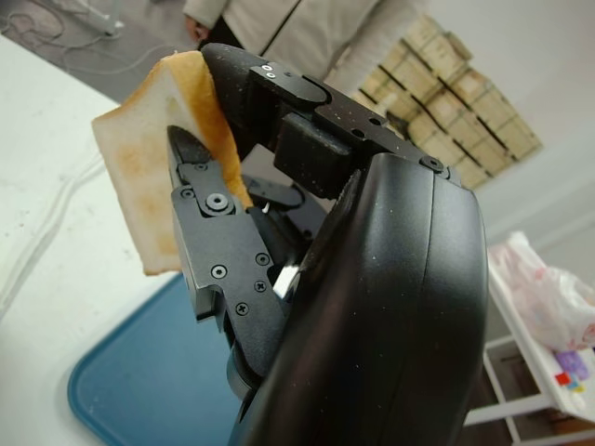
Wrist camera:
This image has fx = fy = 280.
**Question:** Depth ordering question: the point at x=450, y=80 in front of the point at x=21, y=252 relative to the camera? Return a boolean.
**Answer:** false

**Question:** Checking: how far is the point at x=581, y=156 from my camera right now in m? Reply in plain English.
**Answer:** About 2.75 m.

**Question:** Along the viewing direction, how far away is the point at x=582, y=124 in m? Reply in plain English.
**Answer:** About 2.63 m.

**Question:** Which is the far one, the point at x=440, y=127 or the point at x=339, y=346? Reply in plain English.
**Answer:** The point at x=440, y=127 is farther.

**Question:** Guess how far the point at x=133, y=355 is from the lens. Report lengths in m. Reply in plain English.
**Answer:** It's roughly 0.26 m from the lens.

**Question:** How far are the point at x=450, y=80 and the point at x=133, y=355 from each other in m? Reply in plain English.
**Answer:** Close to 3.55 m.

